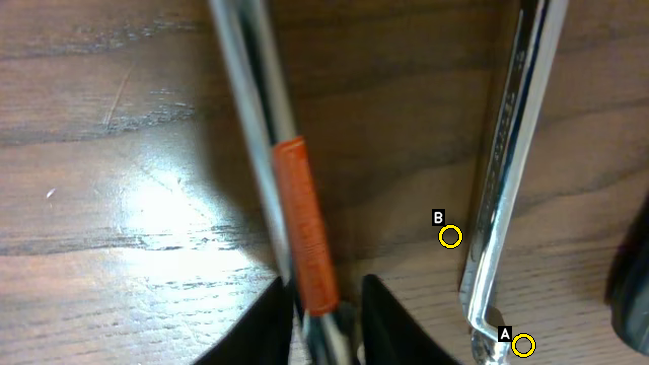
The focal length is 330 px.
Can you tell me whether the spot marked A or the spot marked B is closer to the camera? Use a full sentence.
Of the two, the spot marked A and the spot marked B, the one nearest the camera is the spot marked B.

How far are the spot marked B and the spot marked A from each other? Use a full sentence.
As the crow flies, the spot marked B to the spot marked A is 70 millimeters.

